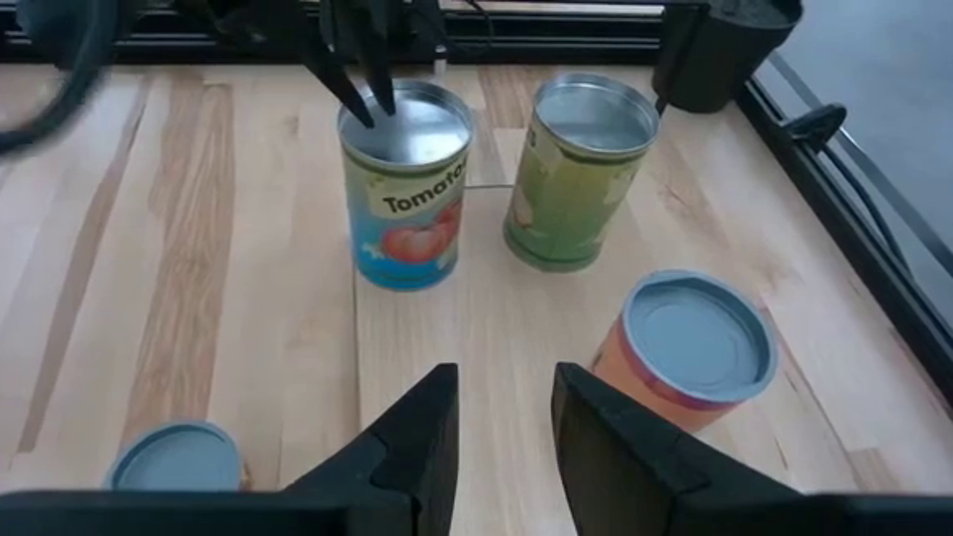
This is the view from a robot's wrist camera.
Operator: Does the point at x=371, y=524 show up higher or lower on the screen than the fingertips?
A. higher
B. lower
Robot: B
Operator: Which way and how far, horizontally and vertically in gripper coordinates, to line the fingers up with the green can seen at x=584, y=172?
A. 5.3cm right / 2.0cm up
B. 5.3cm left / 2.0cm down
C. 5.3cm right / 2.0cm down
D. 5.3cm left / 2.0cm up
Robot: A
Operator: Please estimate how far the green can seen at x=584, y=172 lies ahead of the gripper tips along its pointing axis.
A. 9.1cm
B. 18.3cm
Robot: B
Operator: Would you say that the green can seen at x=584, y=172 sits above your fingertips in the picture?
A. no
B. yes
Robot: B
